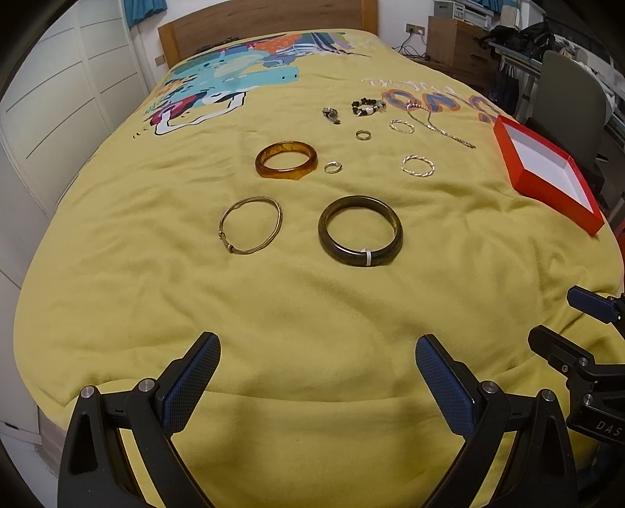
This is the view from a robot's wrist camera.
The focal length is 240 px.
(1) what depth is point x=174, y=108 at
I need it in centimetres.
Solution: I'd say 50.0 centimetres.
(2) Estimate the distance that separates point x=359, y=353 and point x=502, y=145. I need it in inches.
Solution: Roughly 15.8 inches in a straight line.
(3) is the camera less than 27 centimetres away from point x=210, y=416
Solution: Yep.
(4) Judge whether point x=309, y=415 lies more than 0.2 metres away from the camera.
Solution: Nope.
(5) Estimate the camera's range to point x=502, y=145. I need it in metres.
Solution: Somewhere near 0.275 metres.
